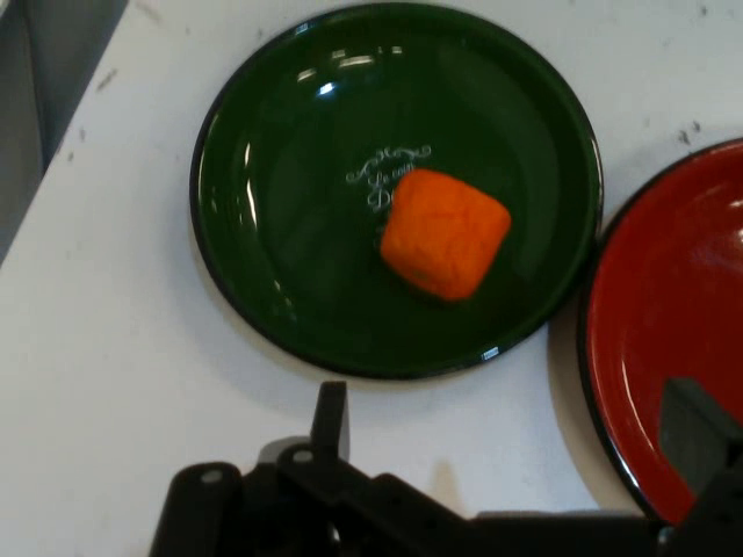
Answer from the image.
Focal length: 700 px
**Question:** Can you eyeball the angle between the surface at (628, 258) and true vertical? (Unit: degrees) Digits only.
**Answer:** 49

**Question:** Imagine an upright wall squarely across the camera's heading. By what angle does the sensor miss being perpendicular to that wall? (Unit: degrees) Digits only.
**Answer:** 20

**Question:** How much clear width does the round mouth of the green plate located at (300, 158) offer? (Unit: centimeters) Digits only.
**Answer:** 21.4

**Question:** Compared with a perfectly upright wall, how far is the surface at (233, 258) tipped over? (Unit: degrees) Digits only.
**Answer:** 37

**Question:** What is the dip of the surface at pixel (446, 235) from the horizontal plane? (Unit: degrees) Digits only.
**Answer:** 11

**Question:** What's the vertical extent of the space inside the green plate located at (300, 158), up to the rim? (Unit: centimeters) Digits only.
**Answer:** 2.9

